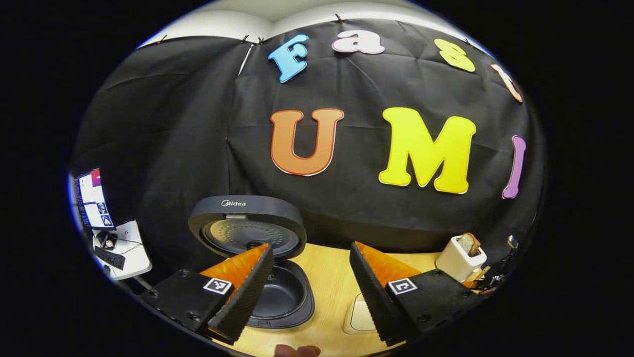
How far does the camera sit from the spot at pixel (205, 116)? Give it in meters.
It's about 0.621 m away.
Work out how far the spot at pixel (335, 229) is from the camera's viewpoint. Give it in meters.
About 0.590 m from the camera.
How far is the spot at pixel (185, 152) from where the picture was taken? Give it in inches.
The spot at pixel (185, 152) sits about 23.0 in away.
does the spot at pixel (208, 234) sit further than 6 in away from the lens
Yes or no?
yes
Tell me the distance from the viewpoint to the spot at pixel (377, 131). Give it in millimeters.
471 mm, roughly.
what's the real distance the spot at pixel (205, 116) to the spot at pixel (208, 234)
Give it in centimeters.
Estimated: 72.6 cm.
